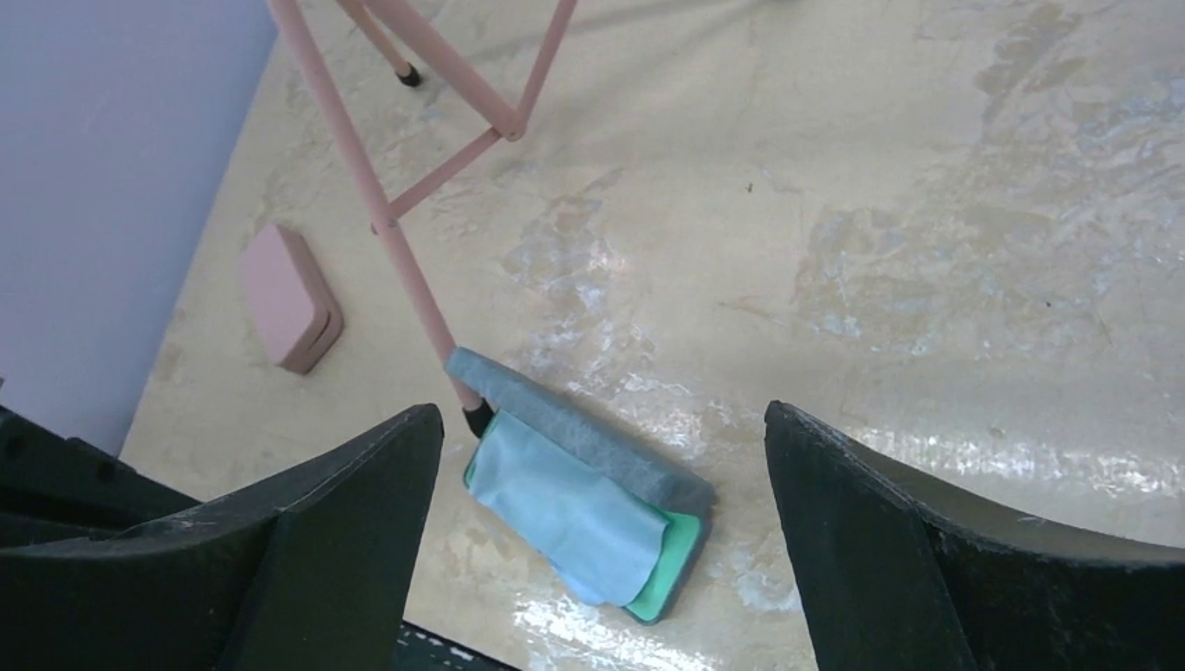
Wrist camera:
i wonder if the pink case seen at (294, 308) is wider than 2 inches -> Yes.
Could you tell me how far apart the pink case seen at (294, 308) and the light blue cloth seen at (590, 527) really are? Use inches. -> 13.7 inches.
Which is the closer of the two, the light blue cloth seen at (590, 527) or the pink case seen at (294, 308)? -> The light blue cloth.
